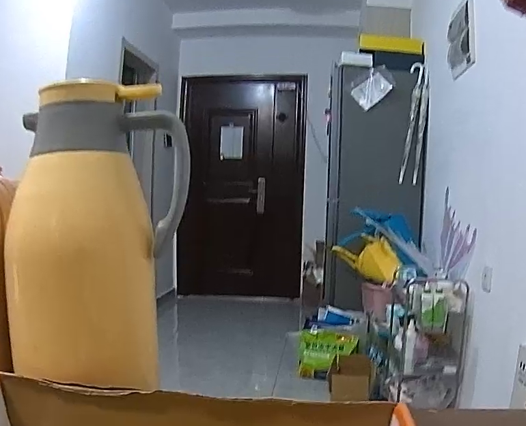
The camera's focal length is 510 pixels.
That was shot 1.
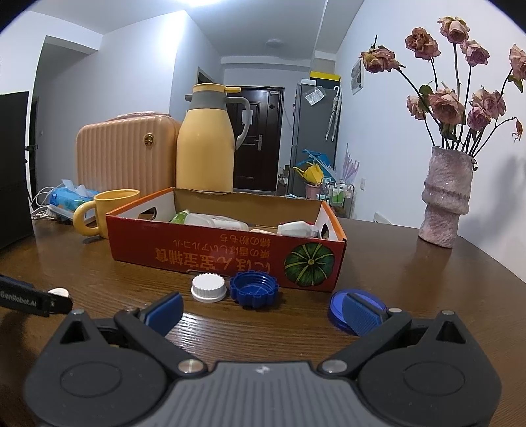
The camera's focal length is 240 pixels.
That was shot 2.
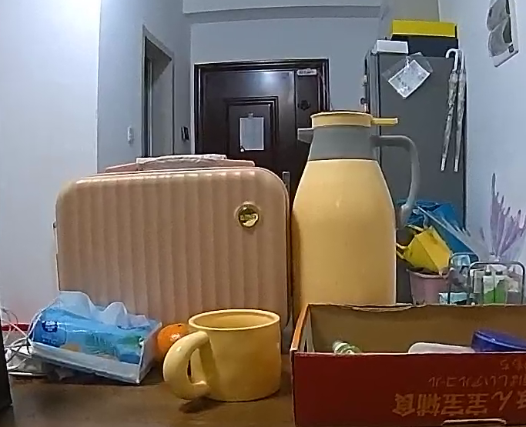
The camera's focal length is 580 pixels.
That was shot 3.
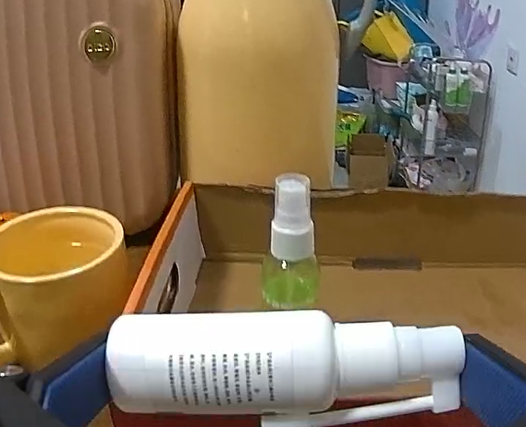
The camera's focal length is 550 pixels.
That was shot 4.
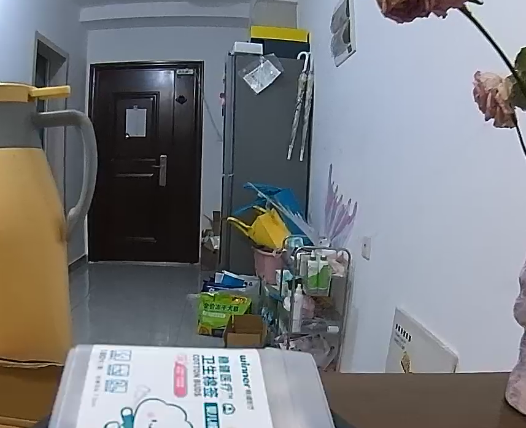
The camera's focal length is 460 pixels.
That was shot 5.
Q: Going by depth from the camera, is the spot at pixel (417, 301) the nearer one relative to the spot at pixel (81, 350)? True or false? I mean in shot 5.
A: false
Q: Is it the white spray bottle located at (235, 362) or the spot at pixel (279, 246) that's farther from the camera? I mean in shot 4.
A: the spot at pixel (279, 246)
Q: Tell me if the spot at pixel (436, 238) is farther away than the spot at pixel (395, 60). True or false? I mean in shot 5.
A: false
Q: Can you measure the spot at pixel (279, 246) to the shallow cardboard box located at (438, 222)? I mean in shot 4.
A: 20 cm
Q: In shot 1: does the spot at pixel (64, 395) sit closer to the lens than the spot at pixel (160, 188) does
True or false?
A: true
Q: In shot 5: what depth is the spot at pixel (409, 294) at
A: 137 cm
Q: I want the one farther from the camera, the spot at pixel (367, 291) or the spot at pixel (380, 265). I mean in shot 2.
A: the spot at pixel (380, 265)
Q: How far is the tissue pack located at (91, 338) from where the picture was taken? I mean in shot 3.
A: 60 cm
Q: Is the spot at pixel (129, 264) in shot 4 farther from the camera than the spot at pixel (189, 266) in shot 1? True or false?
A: false
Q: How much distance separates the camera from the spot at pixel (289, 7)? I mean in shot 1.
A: 428 cm
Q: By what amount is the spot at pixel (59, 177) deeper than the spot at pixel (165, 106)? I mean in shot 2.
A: 37 cm
